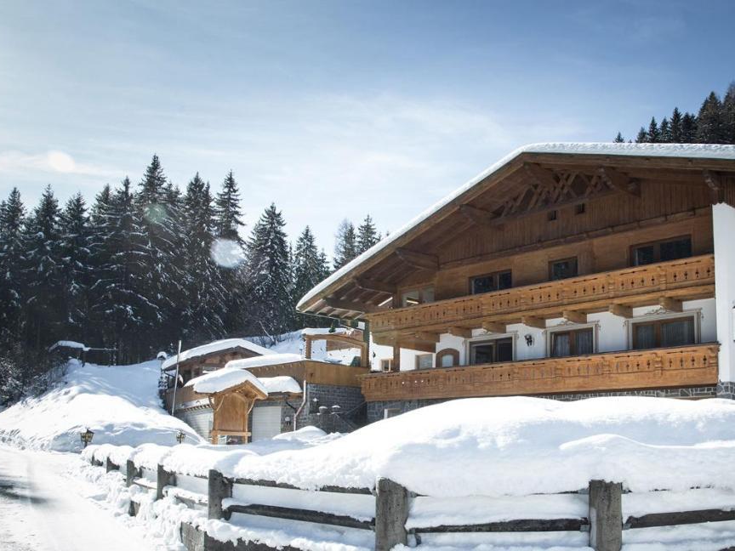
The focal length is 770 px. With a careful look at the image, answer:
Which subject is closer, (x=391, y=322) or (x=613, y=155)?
(x=613, y=155)

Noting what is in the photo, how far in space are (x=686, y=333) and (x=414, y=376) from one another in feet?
30.7

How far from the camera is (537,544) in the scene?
7.00m

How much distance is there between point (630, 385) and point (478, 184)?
7.90 m

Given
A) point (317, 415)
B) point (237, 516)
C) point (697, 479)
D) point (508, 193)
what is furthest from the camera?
point (317, 415)

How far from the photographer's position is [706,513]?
698cm

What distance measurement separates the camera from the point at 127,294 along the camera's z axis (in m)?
65.9

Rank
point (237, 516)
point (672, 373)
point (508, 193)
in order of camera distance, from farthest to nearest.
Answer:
point (508, 193), point (672, 373), point (237, 516)

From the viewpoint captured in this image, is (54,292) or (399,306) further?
(54,292)

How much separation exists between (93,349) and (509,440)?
203 feet

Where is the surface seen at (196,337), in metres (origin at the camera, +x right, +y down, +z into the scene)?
(-14.96, 5.44, 69.29)

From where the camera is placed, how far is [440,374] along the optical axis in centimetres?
2542

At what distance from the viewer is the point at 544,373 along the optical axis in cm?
2220

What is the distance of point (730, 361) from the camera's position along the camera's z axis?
18600mm

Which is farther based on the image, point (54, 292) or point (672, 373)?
point (54, 292)

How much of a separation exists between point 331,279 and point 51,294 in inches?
1764

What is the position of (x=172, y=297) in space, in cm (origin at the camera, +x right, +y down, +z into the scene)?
(-1674, 187, 6787)

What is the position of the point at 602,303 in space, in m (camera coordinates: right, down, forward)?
(6.65, 0.78, 21.30)

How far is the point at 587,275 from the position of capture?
21.5m

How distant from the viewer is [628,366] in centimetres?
2010

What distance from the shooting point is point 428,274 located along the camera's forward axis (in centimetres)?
2846

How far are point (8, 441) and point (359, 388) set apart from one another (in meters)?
22.3

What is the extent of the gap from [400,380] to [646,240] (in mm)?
9808
